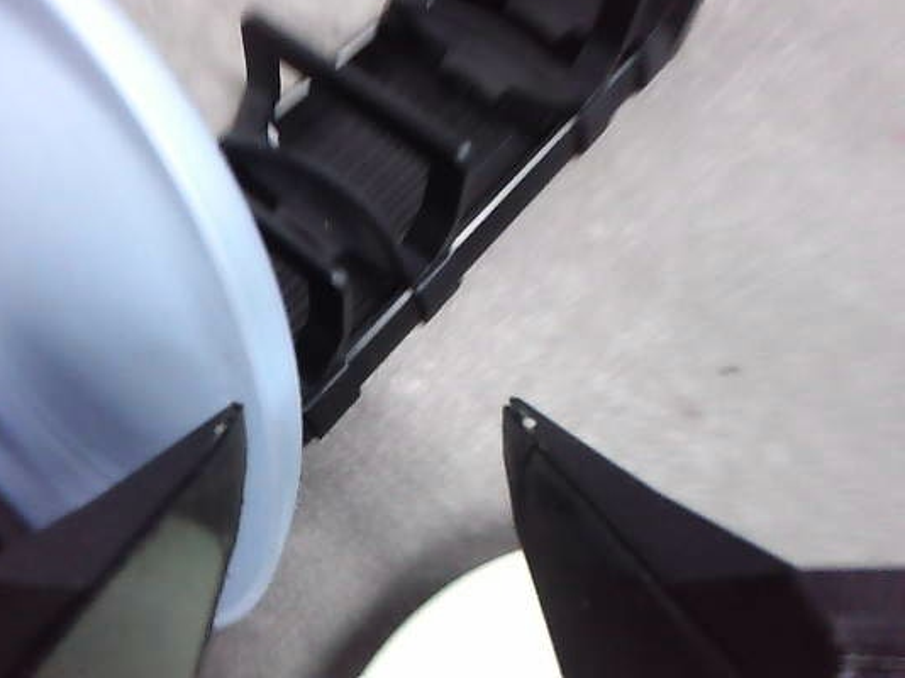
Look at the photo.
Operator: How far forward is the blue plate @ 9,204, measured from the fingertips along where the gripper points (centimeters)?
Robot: 9.6 centimeters
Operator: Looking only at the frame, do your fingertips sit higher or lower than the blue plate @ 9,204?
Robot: lower
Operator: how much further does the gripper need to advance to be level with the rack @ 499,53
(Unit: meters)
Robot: 0.256 meters
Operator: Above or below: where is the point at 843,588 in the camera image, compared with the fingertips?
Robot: below
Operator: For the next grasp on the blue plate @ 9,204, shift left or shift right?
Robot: left
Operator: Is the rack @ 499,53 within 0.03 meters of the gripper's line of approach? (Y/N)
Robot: N
